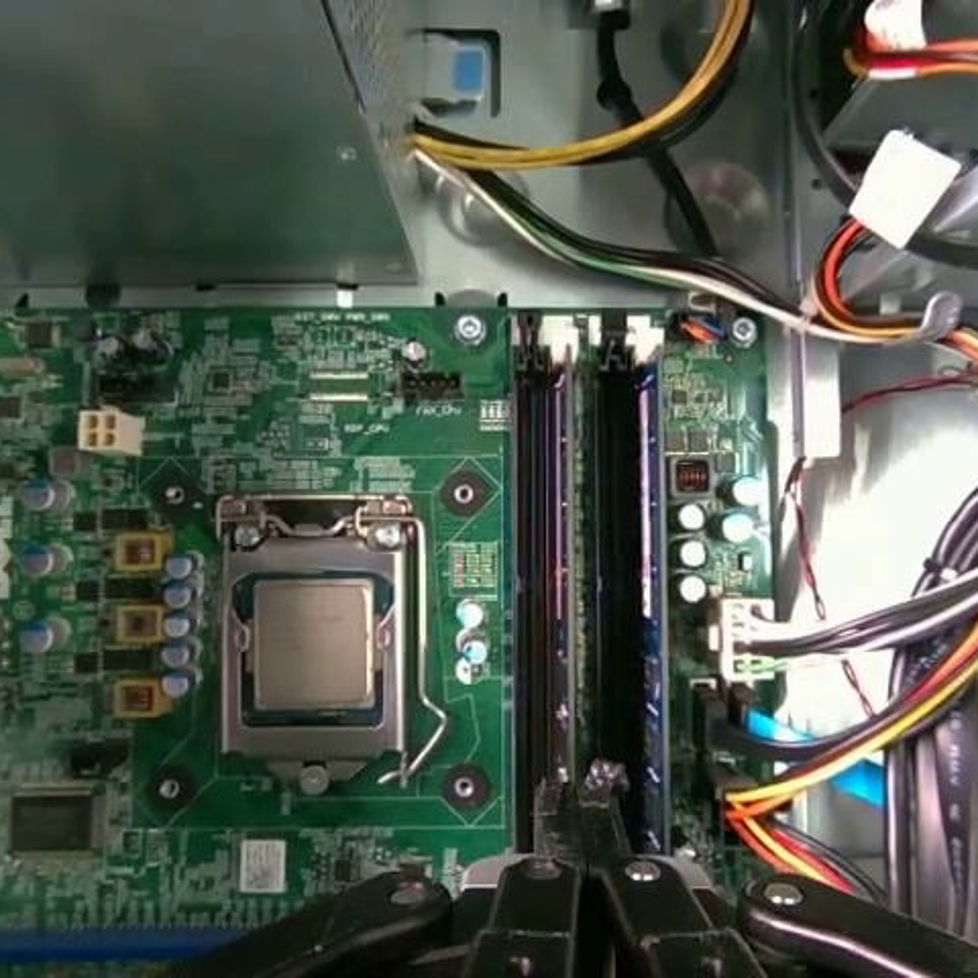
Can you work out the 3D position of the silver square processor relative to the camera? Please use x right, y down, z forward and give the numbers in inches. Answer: (-2.1, 1.5, 7.9)
